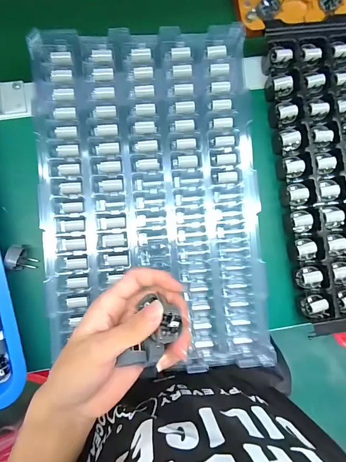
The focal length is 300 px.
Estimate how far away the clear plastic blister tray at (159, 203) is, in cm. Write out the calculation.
Endpoints: (161, 28), (194, 372)
True size ~ 37.2 cm
Size in the image = sqrt((194 - 161)**2 + (372 - 28)**2) = 346 px
Depth = focal length * true size / size in the image = 300 * 37.2 / 346 = 32.3 cm
